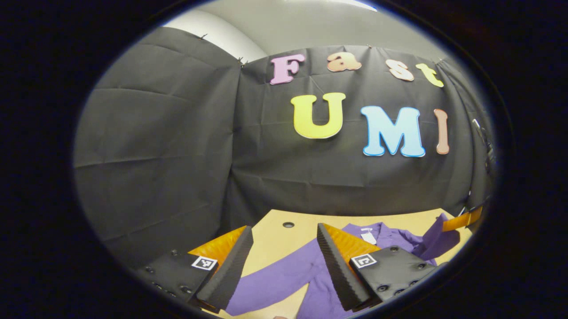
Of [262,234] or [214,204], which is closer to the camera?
[262,234]

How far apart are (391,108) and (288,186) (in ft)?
2.96

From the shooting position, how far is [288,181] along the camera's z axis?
923 millimetres

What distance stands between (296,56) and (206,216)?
1.70 metres

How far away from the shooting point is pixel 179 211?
67.0cm

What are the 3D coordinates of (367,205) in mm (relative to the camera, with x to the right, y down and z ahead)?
(504, 291, 709)

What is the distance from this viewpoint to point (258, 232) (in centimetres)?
57.3

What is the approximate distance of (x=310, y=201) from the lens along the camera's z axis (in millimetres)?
863

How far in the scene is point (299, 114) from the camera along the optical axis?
892 millimetres

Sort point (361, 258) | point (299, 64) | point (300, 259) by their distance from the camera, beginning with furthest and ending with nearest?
point (299, 64), point (300, 259), point (361, 258)

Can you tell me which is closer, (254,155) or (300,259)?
(300,259)

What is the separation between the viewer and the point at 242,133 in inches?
43.65

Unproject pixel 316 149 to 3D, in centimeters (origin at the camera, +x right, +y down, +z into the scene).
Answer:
(20.3, -9.7, 84.3)

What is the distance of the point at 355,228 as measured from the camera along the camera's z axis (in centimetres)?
54.3

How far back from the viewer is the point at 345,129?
0.77 m

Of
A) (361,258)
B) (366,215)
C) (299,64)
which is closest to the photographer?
(361,258)

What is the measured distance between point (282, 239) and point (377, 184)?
0.62m

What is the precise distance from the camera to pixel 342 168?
30.56 inches

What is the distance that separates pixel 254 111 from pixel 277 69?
51.0 cm

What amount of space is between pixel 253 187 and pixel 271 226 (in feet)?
1.53

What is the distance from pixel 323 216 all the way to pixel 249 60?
199.4 cm

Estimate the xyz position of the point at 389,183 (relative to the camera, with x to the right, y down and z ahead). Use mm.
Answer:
(616, 133, 649)

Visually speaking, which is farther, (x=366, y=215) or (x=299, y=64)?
(x=299, y=64)
